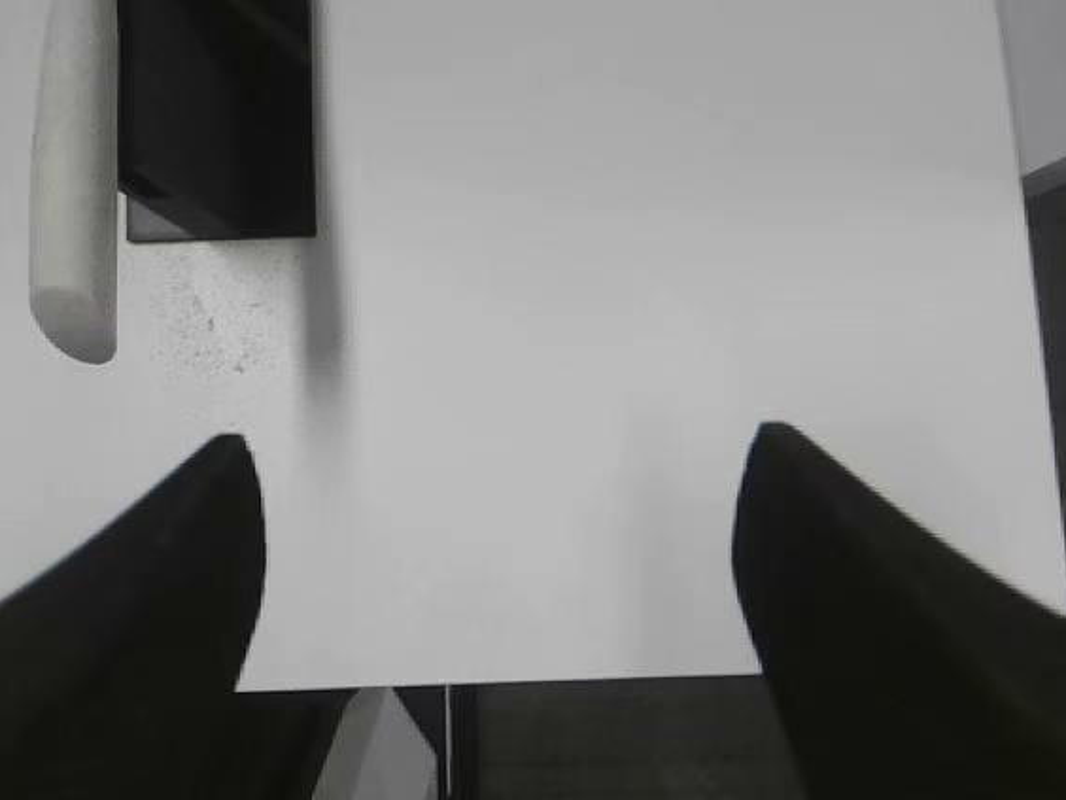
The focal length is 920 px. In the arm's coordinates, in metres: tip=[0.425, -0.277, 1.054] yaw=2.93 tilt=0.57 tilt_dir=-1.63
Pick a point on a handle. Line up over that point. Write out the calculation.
Handle: at (72, 203)
Where the gripper would land: (557, 457)
Error right in the picture ≈ -0.123 m
Error up in the picture ≈ 0.073 m
Picture right, in the arm's axes = (cos(yaw), sin(yaw)) = (cos(2.93), sin(2.93)) = (-0.978, 0.210)
Picture up, in the arm's axes = (-sin(yaw), cos(yaw)) = (-0.210, -0.978)
Move = error right · picture right + error up · picture up = -0.123 · (-0.978, 0.210) + 0.073 · (-0.210, -0.978) = (0.105, -0.097) m
New position = tip + move = (0.425, -0.277) + (0.105, -0.097) = (0.530, -0.374) m
Length of the move = √(0.105² + (-0.097)²) = 0.143 m
Lined up already (within 0.02 m)? 0.143 ≥ 0.02, so no
